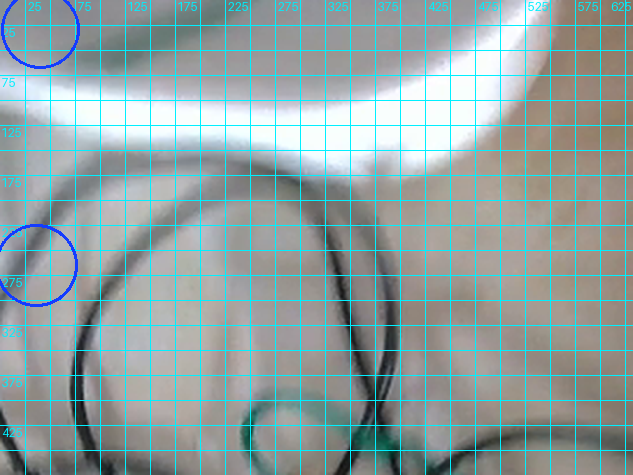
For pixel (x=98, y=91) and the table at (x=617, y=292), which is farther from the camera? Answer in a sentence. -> Measured from the camera, the farther of pixel (x=98, y=91) and the table at (x=617, y=292) is the table at (x=617, y=292).
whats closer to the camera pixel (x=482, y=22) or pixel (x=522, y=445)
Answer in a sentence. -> Measured from the camera, the closer of pixel (x=482, y=22) and pixel (x=522, y=445) is pixel (x=482, y=22).
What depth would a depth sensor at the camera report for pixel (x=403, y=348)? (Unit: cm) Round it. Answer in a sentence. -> Seen from the camera, pixel (x=403, y=348) lies at a depth of 21 cm.
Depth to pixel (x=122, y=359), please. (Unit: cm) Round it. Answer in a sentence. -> The camera sees pixel (x=122, y=359) at a depth of 23 cm.
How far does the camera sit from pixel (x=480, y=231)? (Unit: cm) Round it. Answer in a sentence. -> The scene depth at pixel (x=480, y=231) is 21 cm.
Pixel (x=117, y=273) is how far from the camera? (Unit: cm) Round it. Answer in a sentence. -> The distance between the lens and pixel (x=117, y=273) is 23 cm.
